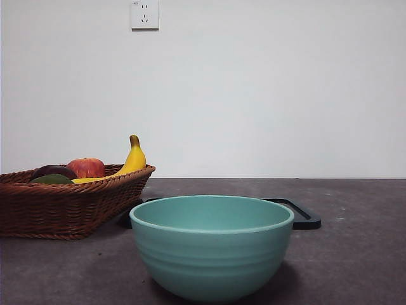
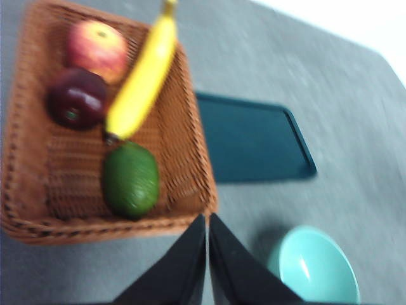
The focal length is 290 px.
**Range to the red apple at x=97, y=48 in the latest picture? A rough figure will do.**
The camera sees the red apple at x=97, y=48 in the latest picture at a depth of 325 millimeters.

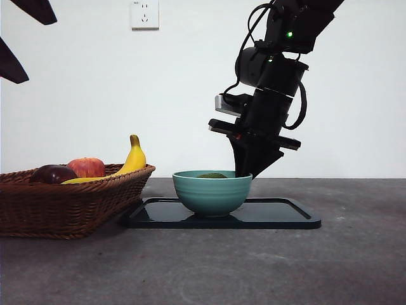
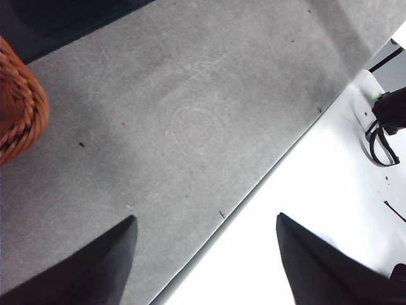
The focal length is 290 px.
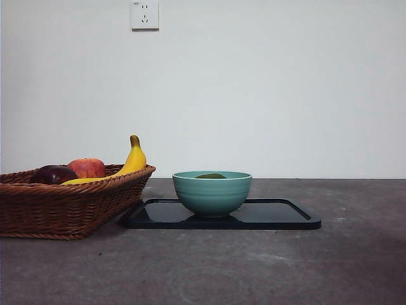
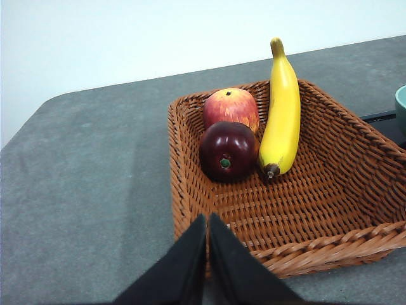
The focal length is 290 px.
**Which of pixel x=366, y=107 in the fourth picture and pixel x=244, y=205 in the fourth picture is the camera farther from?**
For pixel x=366, y=107 in the fourth picture versus pixel x=244, y=205 in the fourth picture, the deeper object is pixel x=366, y=107 in the fourth picture.

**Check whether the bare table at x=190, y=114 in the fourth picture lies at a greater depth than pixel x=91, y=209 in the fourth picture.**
yep

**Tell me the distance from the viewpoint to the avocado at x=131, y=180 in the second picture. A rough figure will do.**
Relative to the camera, the avocado at x=131, y=180 in the second picture sits at a depth of 279 millimeters.

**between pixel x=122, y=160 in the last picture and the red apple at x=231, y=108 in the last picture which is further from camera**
Of pixel x=122, y=160 in the last picture and the red apple at x=231, y=108 in the last picture, the one farther from the camera is pixel x=122, y=160 in the last picture.

